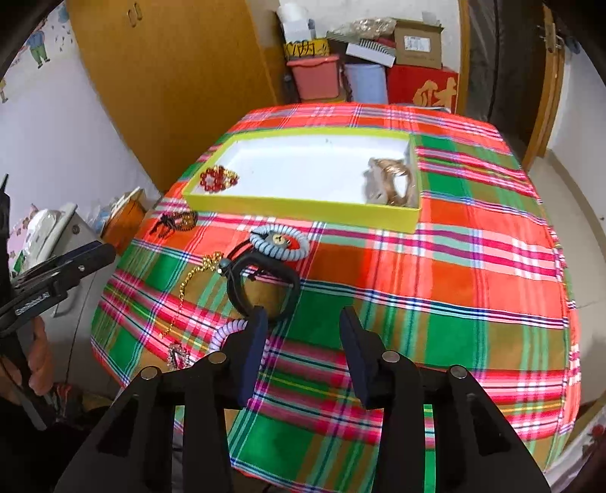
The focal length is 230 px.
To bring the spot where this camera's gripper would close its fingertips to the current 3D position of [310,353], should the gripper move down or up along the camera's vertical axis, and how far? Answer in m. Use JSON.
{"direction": "down", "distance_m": 0.038}

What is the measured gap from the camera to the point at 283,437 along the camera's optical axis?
12.8 centimetres

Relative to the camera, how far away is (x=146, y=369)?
6.4cm

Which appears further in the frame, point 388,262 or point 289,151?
point 289,151

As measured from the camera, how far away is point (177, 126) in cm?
78.6

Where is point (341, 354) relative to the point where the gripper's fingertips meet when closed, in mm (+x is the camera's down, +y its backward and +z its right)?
(38, -31, 29)

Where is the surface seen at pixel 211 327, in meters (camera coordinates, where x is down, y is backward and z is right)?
(0.066, -0.193, -0.081)

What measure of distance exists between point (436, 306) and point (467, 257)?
0.211 ft

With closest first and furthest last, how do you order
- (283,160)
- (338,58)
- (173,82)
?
1. (283,160)
2. (173,82)
3. (338,58)

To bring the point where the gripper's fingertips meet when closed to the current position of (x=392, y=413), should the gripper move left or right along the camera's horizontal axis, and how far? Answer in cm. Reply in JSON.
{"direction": "right", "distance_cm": 2.5}

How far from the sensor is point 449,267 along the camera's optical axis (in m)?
0.18

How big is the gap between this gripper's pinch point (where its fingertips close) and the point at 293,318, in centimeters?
5.8

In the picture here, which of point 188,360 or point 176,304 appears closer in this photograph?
point 188,360

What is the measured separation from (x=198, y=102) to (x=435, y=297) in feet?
3.17

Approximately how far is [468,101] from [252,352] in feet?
6.42

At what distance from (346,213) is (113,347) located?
0.30 meters

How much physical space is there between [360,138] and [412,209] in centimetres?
16.1

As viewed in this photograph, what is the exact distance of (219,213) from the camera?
27.8cm

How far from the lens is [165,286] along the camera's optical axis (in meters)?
0.23

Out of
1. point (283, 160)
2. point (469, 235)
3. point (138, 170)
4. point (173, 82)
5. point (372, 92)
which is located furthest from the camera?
point (138, 170)

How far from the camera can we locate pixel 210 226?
0.879ft

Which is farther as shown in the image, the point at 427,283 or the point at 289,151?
the point at 289,151

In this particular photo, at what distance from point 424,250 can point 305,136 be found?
23.3 cm

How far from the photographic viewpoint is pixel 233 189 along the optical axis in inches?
11.68

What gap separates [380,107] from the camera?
384 millimetres

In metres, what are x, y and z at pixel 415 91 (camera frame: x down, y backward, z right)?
(-0.809, -0.841, 0.565)

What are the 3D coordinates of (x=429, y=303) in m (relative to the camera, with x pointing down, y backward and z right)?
(0.040, -0.167, 0.105)
